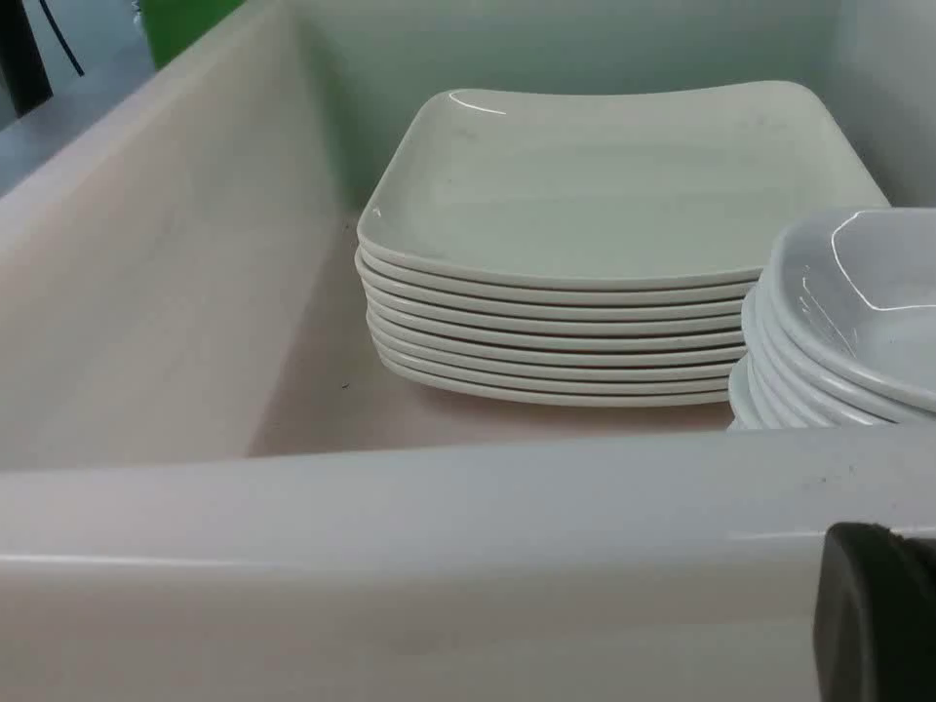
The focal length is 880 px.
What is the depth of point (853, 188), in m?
0.41
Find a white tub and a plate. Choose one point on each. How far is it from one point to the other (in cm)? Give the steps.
White tub: pixel (575, 568), depth ≈ 13.1 cm
Plate: pixel (549, 191), depth ≈ 45.6 cm
Difference across the image ≈ 12.0 cm
Depth difference = 45.6 − 13.1 = 32.5 cm
Distance = √(difference across the image² + depth difference²) = √(12.0² + 32.5²) = 34.6 cm
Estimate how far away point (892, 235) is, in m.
0.28
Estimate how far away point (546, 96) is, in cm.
52.4
